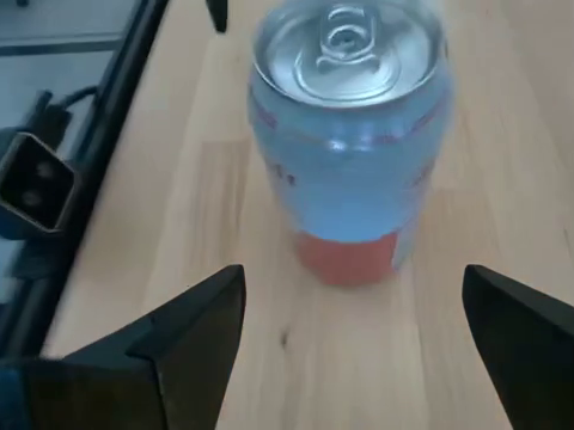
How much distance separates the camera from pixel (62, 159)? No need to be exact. 23cm
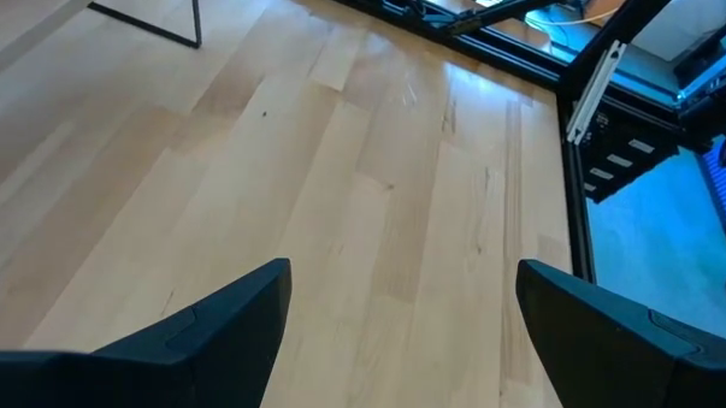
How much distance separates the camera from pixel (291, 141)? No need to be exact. 44cm
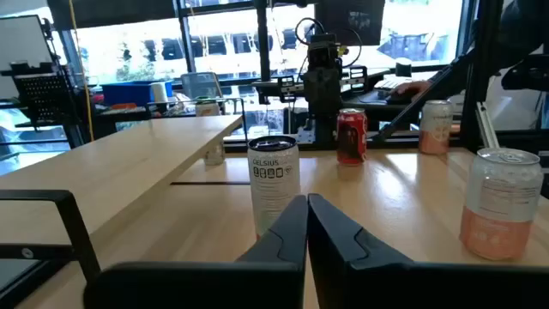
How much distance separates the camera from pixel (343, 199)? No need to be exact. 49cm
